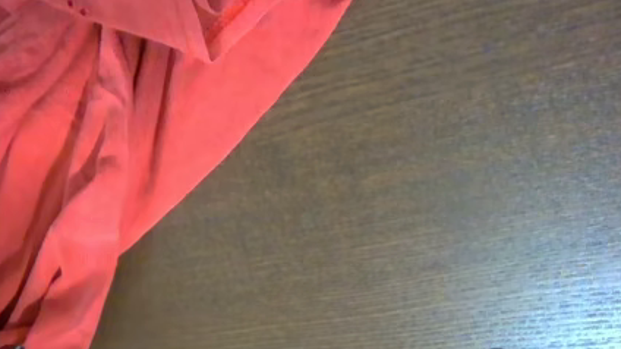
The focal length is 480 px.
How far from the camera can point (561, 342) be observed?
24.0 cm

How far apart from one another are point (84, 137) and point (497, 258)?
0.216 m

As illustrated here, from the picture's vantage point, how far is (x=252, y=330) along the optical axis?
0.258 m

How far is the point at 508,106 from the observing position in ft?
0.756

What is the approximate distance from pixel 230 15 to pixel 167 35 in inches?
1.19

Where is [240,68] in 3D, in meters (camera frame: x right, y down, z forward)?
(-0.035, -0.052, 0.233)

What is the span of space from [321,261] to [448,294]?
0.065 metres

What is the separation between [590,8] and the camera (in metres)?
0.222

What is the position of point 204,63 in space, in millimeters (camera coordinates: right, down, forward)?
(-53, -54, 232)

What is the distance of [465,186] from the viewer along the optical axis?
0.776 feet

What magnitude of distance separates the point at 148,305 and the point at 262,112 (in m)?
0.130

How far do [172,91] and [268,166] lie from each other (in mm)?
62

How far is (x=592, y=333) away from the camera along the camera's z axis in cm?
23.8

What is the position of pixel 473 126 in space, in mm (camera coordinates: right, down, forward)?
(75, -22, 233)

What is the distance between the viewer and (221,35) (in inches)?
8.58

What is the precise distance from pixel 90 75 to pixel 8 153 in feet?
0.229

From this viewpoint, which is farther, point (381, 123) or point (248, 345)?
point (248, 345)

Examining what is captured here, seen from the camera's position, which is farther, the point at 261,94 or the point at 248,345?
the point at 248,345

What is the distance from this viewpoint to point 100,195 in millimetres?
226

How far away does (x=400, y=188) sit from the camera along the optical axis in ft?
0.788
